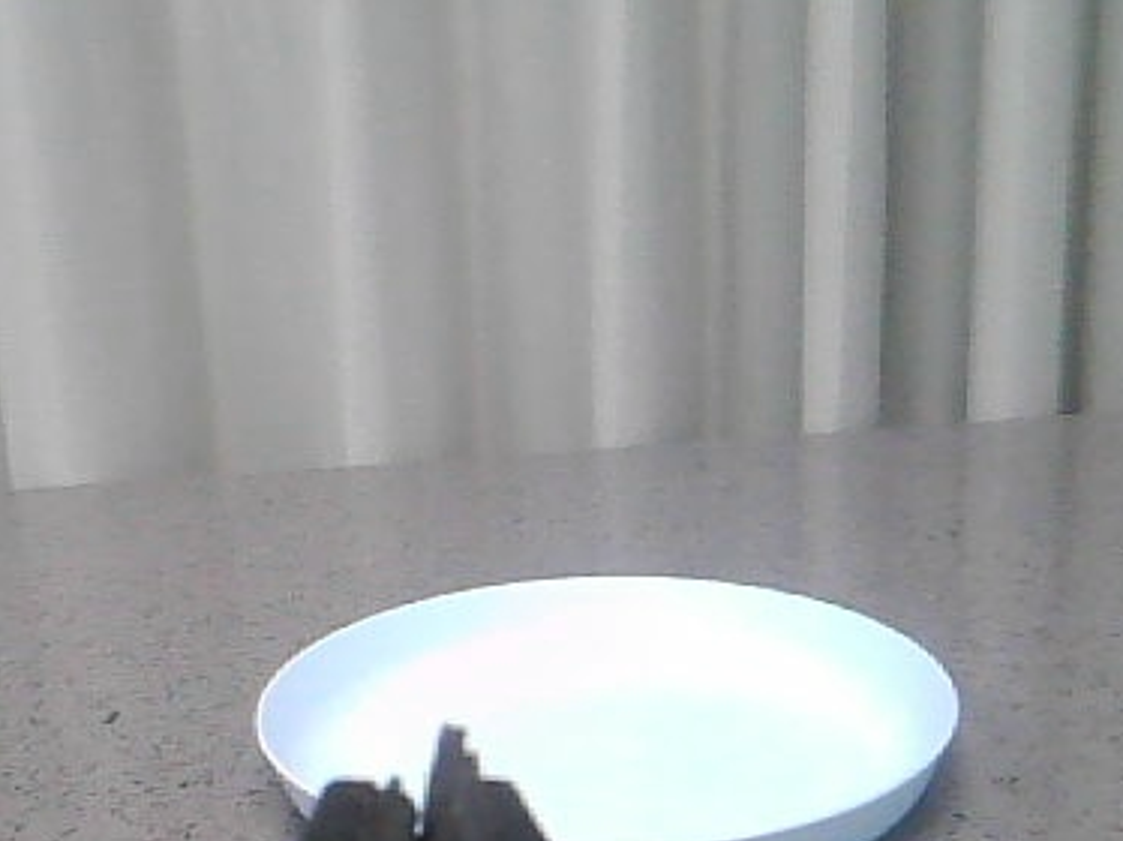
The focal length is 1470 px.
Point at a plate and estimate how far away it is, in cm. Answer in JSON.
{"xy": [707, 737], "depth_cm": 41.3}
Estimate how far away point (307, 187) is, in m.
0.722
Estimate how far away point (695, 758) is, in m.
0.401
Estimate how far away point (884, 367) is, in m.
0.776
